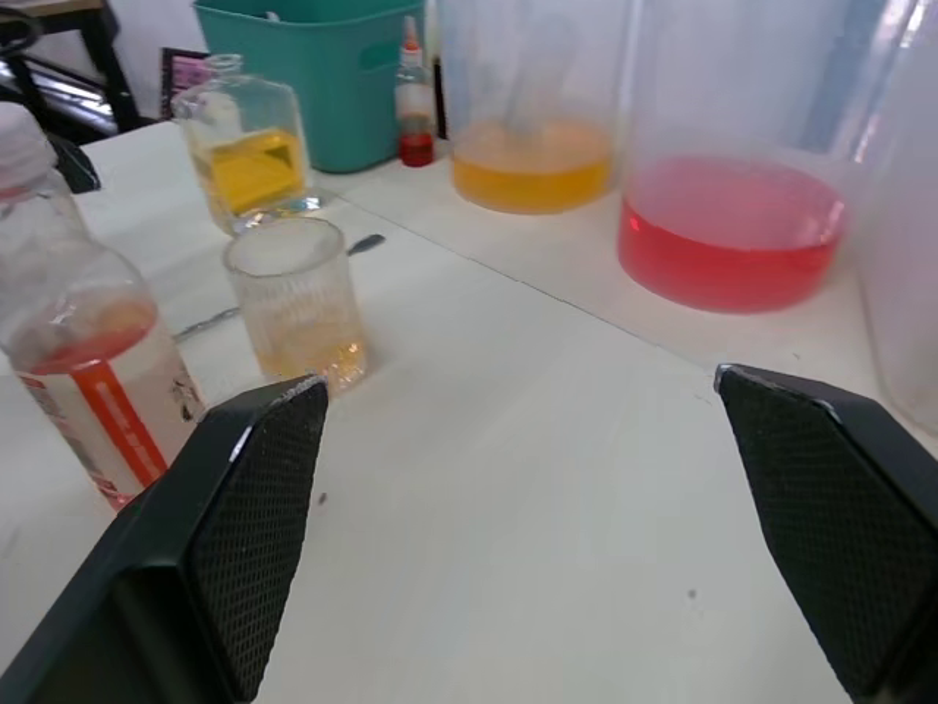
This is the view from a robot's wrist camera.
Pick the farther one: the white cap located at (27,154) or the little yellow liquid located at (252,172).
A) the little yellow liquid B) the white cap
A
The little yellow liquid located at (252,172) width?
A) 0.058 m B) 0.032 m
A
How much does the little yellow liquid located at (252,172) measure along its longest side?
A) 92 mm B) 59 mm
A
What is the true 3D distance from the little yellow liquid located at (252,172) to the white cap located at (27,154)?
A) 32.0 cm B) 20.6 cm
A
